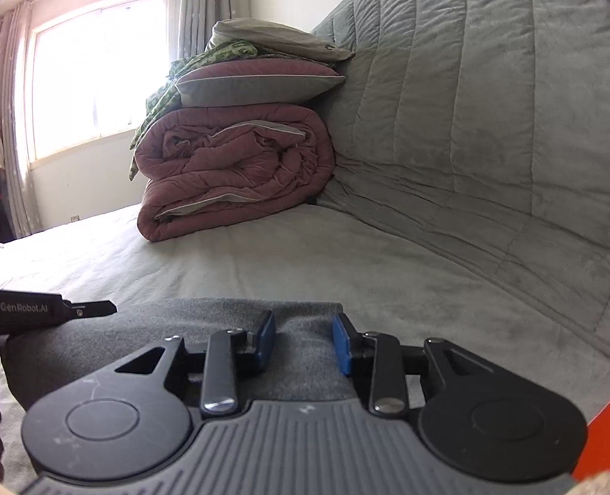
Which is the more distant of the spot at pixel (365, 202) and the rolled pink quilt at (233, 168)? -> rolled pink quilt at (233, 168)
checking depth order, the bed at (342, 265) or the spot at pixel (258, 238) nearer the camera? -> bed at (342, 265)
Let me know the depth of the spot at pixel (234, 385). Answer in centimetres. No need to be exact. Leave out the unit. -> 6
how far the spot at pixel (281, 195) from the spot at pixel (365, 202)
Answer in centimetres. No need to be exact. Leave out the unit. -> 22
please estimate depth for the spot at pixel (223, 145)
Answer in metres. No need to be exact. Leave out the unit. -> 0.63
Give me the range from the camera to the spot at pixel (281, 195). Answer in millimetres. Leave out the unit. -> 699
